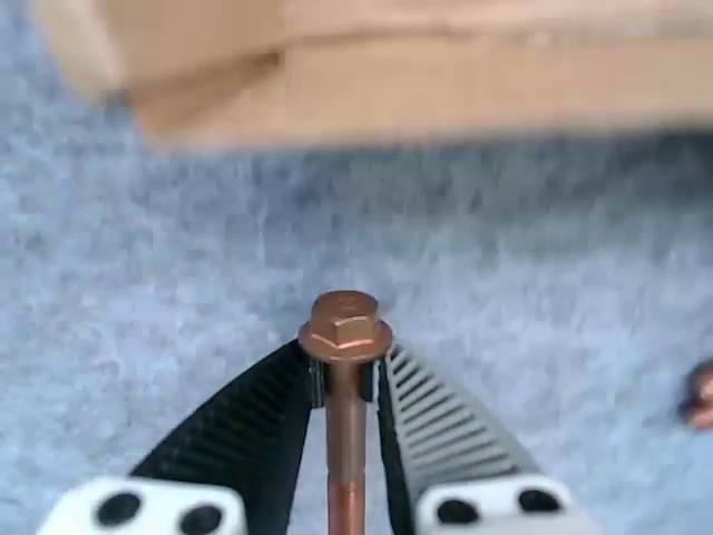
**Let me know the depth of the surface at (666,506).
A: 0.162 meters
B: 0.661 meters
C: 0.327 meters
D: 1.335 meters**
A

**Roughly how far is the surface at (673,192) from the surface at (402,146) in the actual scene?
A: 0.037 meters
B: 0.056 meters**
B

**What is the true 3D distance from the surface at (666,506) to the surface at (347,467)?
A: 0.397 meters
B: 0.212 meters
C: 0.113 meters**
C

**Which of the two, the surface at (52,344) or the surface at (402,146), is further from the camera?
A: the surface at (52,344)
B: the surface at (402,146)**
A

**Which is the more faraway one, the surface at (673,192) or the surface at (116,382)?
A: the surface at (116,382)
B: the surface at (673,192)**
A

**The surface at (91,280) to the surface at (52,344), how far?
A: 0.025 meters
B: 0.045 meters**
A

